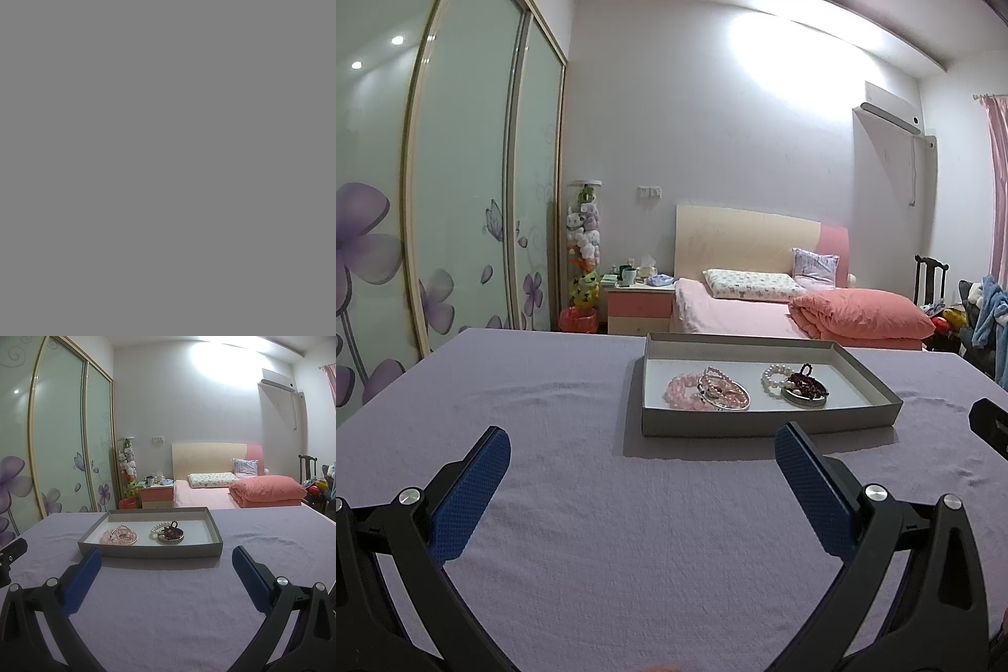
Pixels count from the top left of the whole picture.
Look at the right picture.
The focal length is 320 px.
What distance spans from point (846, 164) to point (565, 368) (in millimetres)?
2843

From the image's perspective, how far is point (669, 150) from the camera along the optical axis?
6.813 feet

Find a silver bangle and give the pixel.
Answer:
(729, 401)

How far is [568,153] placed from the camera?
201.6 cm

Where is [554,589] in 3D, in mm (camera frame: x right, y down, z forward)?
(-70, 162, 144)

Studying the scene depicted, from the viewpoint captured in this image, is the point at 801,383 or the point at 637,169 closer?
the point at 801,383

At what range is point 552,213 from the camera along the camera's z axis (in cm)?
205.8

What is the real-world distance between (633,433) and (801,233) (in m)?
2.42

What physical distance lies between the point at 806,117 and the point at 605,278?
2.11m

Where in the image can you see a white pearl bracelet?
[773,380]

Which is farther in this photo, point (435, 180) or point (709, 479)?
point (435, 180)

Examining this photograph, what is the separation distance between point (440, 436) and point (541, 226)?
6.185ft

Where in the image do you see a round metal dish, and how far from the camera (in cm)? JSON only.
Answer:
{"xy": [804, 393], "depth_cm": 38.7}

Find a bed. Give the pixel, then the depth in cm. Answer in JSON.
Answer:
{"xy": [799, 311], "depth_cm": 168.9}

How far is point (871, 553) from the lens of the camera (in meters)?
0.04

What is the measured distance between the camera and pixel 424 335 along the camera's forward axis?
2.433 ft

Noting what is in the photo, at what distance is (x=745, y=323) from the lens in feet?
5.26

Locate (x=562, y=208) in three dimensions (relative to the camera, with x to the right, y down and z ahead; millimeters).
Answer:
(-800, -951, 2126)

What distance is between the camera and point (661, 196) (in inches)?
86.56

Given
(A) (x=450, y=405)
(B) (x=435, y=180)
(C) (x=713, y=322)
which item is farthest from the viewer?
(C) (x=713, y=322)

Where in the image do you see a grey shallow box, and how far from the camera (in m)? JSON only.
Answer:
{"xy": [768, 427], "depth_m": 0.312}

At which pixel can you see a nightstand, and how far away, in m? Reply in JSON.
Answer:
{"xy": [639, 311], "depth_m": 2.132}

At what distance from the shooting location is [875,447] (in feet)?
0.98
